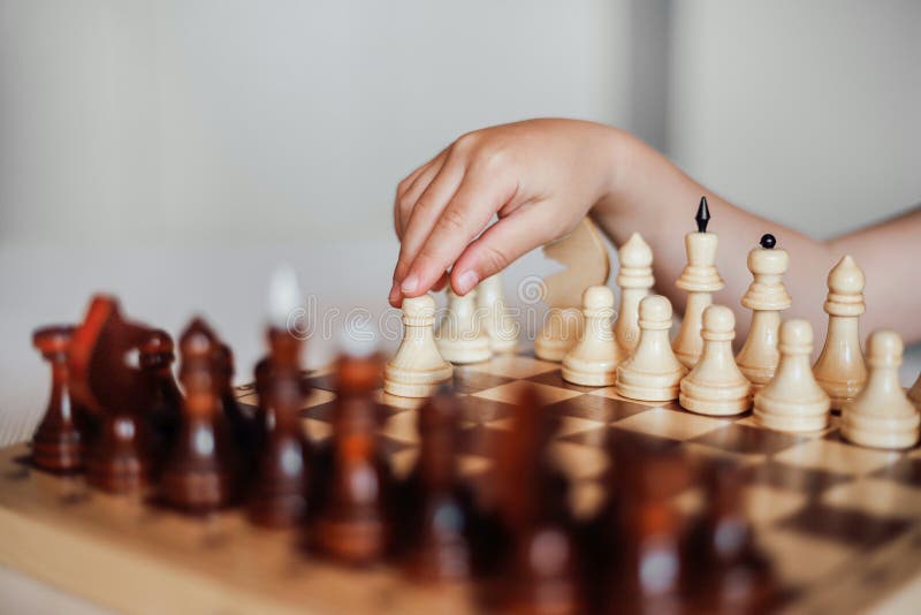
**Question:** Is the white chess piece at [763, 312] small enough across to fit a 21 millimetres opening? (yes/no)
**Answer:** no

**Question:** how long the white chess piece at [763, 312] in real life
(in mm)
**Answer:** ~68 millimetres

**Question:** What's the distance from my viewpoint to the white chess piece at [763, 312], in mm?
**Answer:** ~639 millimetres

